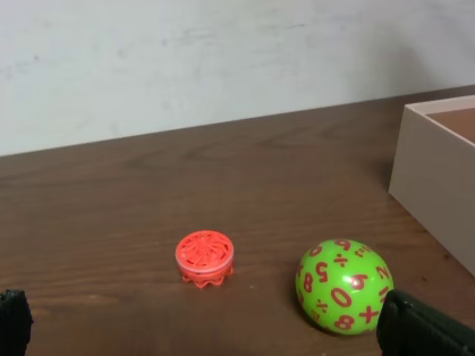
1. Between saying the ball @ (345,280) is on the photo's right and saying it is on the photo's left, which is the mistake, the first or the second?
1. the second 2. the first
1
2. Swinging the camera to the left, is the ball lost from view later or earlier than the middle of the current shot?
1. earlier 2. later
1
